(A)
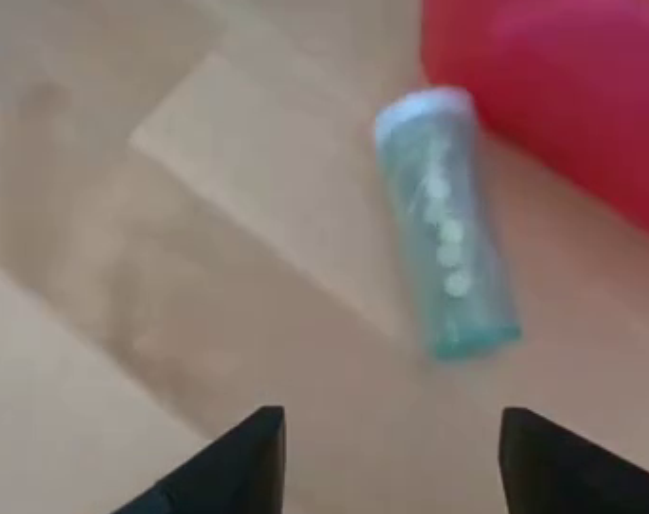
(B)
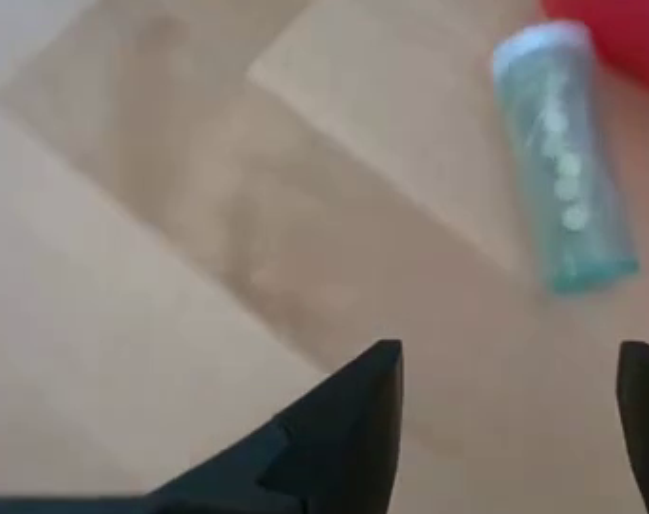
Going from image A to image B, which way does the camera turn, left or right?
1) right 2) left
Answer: 2)
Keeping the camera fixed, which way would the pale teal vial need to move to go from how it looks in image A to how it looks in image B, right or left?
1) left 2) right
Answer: 2)
